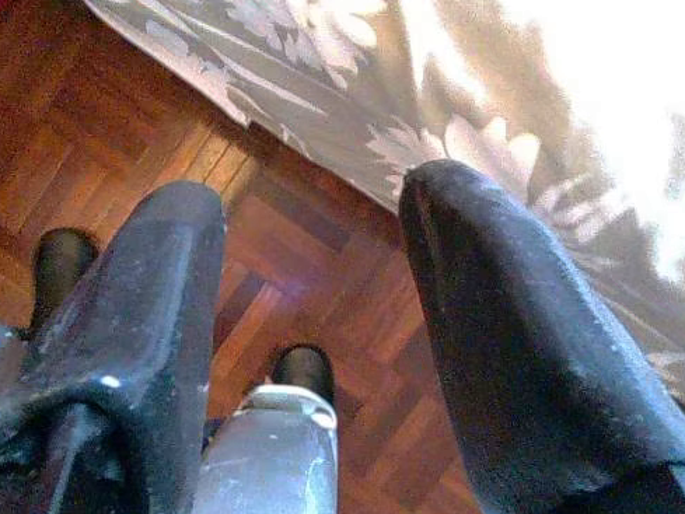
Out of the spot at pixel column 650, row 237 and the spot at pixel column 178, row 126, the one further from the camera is the spot at pixel column 178, row 126.
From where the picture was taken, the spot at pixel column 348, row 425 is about 66.0 centimeters away.
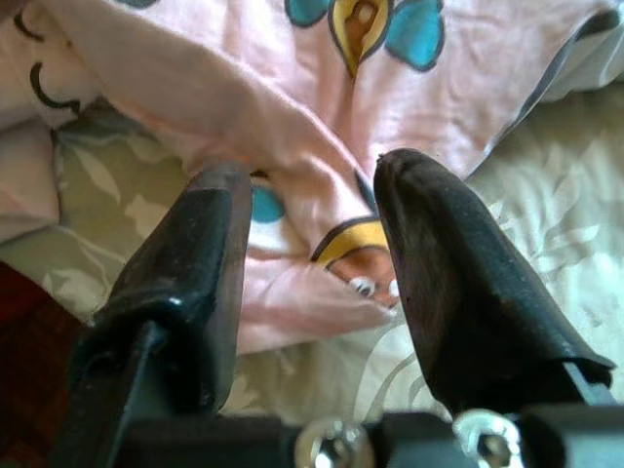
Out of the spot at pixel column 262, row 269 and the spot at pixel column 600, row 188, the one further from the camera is the spot at pixel column 600, row 188.
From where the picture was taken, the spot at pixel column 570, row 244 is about 24.9 centimeters away.
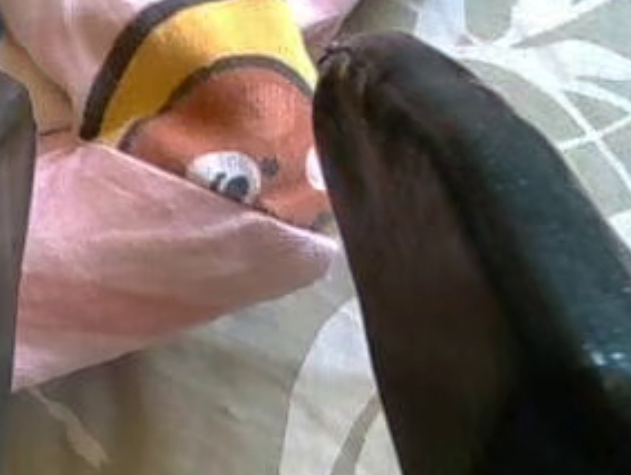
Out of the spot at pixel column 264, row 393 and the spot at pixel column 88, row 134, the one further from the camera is the spot at pixel column 264, row 393.
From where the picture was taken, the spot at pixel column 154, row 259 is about 15.3 centimeters away.
